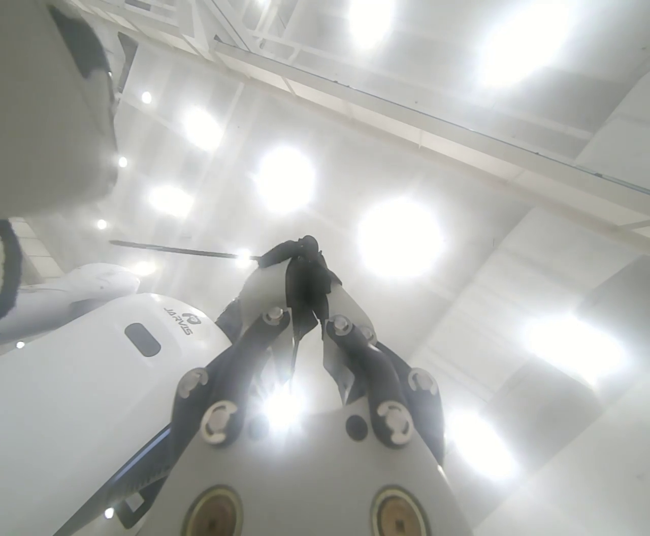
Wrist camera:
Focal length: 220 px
### What is the depth value of point (376, 306) in centimetres?
262 centimetres

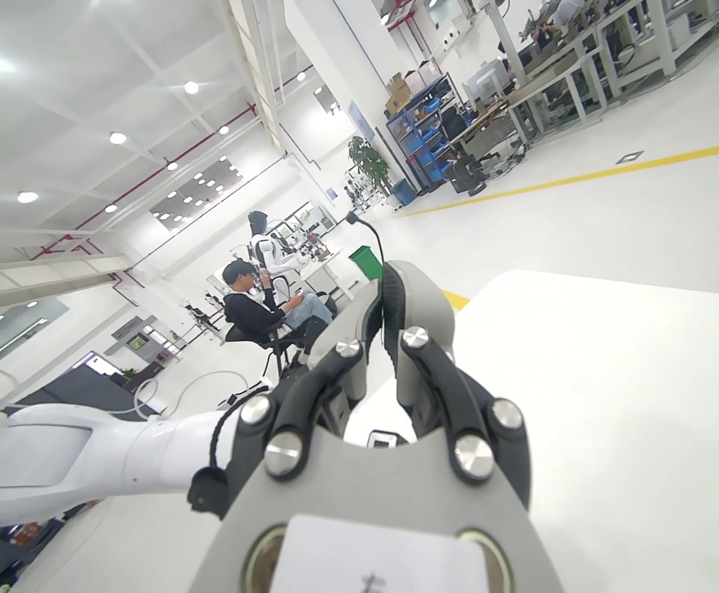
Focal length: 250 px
### What is the depth value of point (670, 121) in centimetres?
186 centimetres

